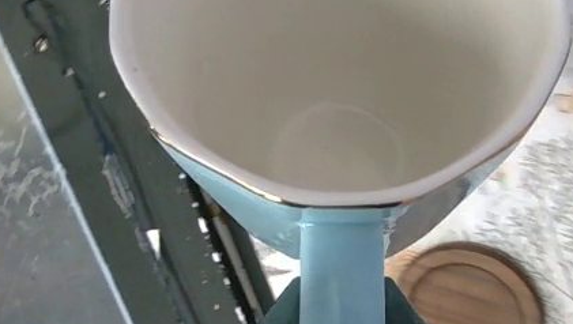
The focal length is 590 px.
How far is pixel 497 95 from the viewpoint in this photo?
0.12 m

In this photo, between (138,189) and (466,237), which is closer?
(466,237)

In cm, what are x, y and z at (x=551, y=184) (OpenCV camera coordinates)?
(13.9, 1.2, 29.7)

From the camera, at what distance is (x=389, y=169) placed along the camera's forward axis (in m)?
0.17

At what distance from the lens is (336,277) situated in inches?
4.07

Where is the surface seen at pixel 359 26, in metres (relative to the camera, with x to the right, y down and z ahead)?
(0.019, -0.035, 0.155)

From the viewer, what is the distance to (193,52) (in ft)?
0.43

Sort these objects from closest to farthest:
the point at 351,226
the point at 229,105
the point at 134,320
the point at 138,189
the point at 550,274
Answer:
1. the point at 351,226
2. the point at 229,105
3. the point at 550,274
4. the point at 138,189
5. the point at 134,320

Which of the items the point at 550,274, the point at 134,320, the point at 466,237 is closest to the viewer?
the point at 550,274

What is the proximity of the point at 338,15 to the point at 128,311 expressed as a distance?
1.365ft

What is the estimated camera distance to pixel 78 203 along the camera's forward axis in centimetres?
49.9

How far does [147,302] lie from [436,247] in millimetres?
260

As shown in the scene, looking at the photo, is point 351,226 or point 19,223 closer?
point 351,226

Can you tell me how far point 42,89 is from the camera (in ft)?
1.58

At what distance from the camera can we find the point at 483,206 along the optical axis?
32.0 cm

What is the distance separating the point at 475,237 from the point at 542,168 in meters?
0.06

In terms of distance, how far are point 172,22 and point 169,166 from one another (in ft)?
1.05

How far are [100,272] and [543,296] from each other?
36.2cm

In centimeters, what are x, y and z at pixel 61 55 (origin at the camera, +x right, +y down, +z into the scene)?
(-16.3, -7.7, 45.8)

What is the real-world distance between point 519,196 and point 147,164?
0.875 feet

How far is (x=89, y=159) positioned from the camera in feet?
1.56

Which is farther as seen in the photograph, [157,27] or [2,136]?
[2,136]

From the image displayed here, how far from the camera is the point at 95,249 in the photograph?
508 millimetres
